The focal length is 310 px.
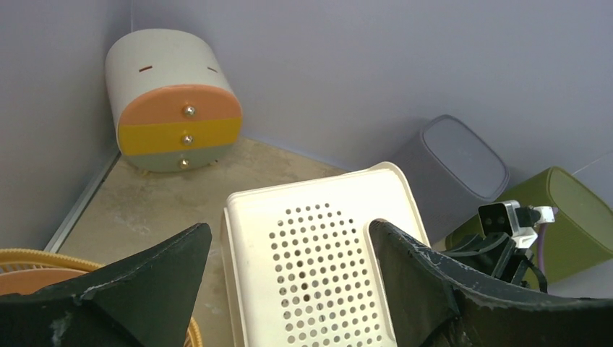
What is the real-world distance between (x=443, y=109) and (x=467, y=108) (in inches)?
2.14

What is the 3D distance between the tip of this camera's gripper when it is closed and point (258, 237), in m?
0.153

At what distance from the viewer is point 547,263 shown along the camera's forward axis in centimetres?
72.0

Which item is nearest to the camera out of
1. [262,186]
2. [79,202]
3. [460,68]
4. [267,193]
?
[267,193]

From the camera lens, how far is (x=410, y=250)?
0.104 meters

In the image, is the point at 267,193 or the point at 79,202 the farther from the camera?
the point at 79,202

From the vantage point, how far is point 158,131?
560mm

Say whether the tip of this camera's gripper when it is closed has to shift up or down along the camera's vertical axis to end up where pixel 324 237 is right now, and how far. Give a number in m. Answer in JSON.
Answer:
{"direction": "down", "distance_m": 0.036}

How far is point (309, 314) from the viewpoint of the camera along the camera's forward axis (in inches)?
11.04

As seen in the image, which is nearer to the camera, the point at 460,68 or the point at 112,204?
the point at 112,204

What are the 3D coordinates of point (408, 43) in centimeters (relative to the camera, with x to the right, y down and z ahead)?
(20.0, -27.4, 63.6)

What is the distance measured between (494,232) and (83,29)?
65.8 centimetres

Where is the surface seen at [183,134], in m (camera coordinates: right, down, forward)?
(-0.243, -0.080, 0.591)

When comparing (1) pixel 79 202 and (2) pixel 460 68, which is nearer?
(1) pixel 79 202

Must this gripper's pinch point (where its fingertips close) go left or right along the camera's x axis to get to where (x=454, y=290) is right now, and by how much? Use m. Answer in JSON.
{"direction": "right", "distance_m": 0.041}

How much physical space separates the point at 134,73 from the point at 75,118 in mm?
138

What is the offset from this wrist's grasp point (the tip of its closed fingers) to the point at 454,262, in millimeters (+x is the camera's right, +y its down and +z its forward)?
(51, 2, -55)

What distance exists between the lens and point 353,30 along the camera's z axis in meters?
0.626

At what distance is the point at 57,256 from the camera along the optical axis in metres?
0.279

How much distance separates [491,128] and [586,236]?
0.303 meters

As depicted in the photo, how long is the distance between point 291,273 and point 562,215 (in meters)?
0.667

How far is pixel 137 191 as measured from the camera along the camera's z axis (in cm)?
64.9

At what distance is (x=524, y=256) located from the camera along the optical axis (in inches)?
12.30

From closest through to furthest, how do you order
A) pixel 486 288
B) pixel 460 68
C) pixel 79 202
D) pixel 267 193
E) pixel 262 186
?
1. pixel 486 288
2. pixel 267 193
3. pixel 79 202
4. pixel 460 68
5. pixel 262 186

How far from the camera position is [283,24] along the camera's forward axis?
629 mm

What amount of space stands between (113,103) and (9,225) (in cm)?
24.0

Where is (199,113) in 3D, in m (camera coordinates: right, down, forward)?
(-0.203, -0.117, 0.569)
